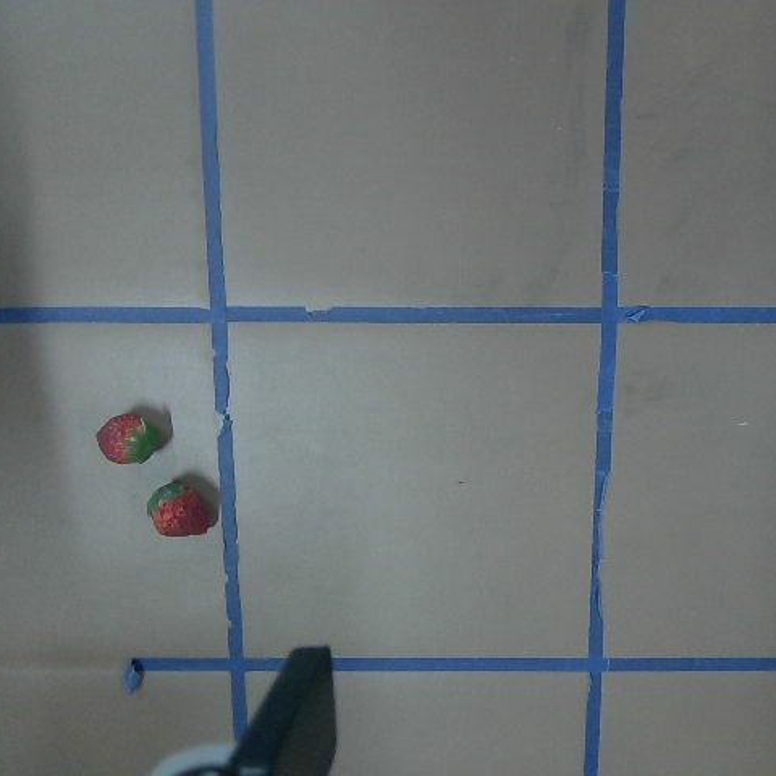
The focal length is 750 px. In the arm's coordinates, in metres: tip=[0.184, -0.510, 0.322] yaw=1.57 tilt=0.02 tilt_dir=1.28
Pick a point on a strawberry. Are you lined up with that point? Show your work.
Strawberry: pixel (126, 437)
Where the gripper would land: (516, 426)
Error right in the image ≈ -0.237 m
Error up in the image ≈ 0.003 m
Image right, in the arm's axes = (cos(yaw), sin(yaw)) = (cos(1.57), sin(1.57)) = (0.001, 1.000)
Image up, in the arm's axes = (-sin(yaw), cos(yaw)) = (-1.000, 0.001)
Move = error right × image right + error up × image up = -0.237 × (0.001, 1.000) + 0.003 × (-1.000, 0.001) = (-0.003, -0.237) m
New position = tip + move = (0.184, -0.510) + (-0.003, -0.237) = (0.181, -0.747) m
Distance to move = √((-0.003)² + (-0.237)²) = 0.237 m
Lined up (within 0.02 m)? 0.237 ≥ 0.02, so no
